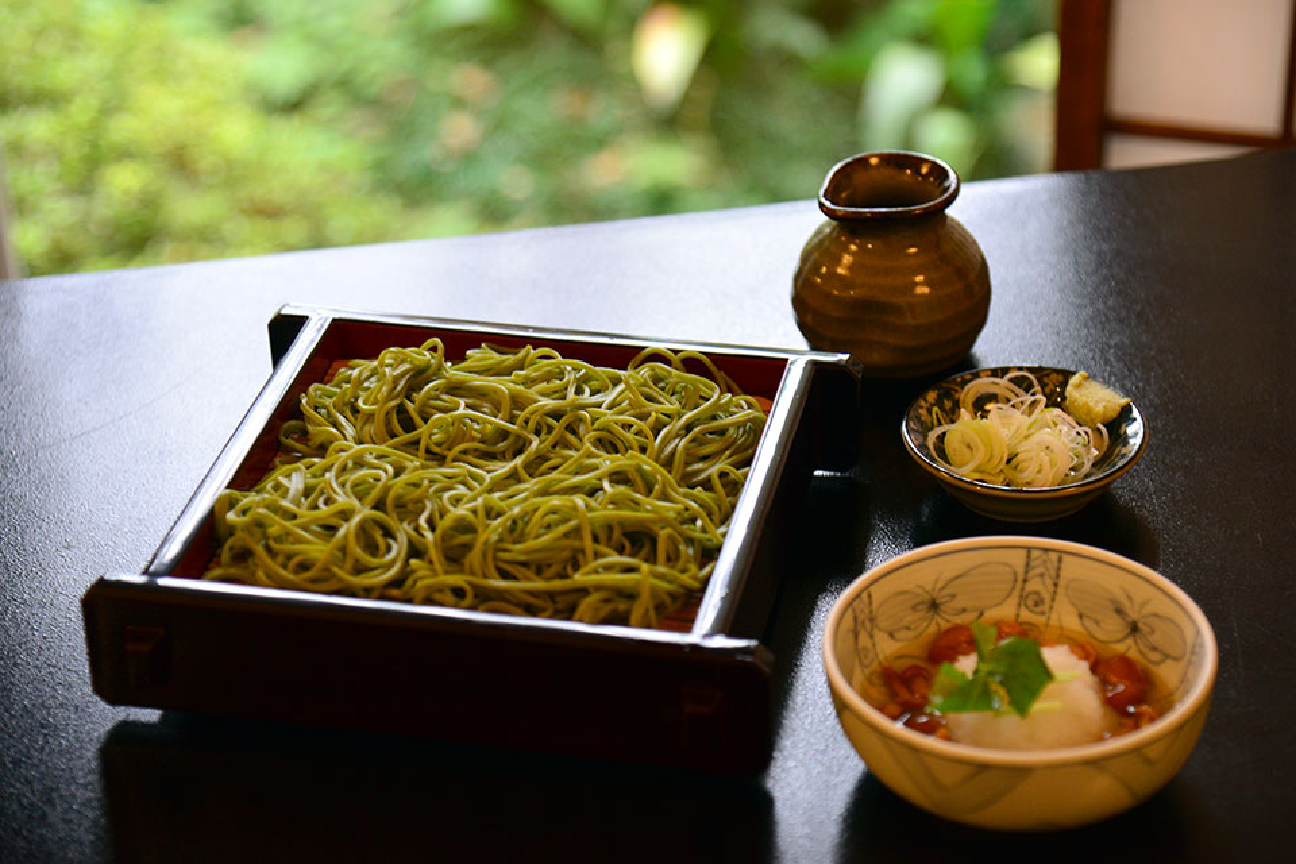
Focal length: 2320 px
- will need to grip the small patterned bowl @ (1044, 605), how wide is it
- 115 mm
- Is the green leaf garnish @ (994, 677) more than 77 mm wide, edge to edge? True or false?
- false
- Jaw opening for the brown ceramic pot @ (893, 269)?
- 73 mm
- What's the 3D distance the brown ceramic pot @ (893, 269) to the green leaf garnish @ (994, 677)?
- 257 mm
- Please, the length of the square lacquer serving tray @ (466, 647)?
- 211 mm
